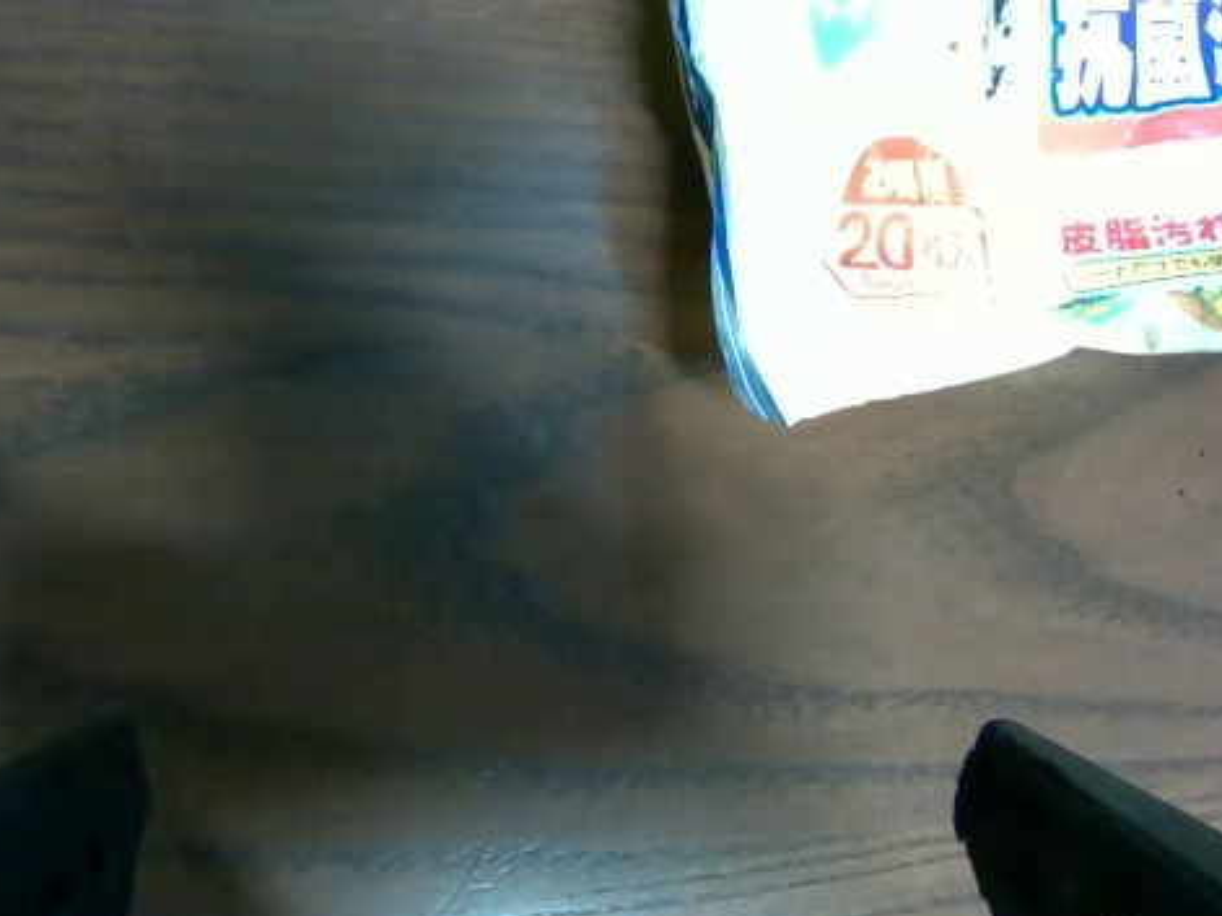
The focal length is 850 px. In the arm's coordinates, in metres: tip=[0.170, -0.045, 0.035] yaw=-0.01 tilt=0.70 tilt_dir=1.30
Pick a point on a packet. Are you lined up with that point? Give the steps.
Packet: at (1026, 180)
Spot straight below the gripper: (478, 730)
Gap right in the image: about 0.094 m
Gap up in the image: about 0.098 m
Image right, in the arm's axes = (cos(yaw), sin(yaw)) = (cos(-0.01), sin(-0.01)) = (1.000, -0.010)
Image up, in the arm's axes = (-sin(yaw), cos(yaw)) = (0.010, 1.000)
Move = gap right * image right + gap up * image up = 0.094 * (1.000, -0.010) + 0.098 * (0.010, 1.000) = (0.095, 0.097) m
Goal = tip + move = (0.170, -0.045) + (0.095, 0.097) = (0.265, 0.052) m
Length of the move = sqrt(0.095^2 + 0.097^2) = 0.136 m
Lined up (within 0.02 m)? 0.136 >= 0.02, so no
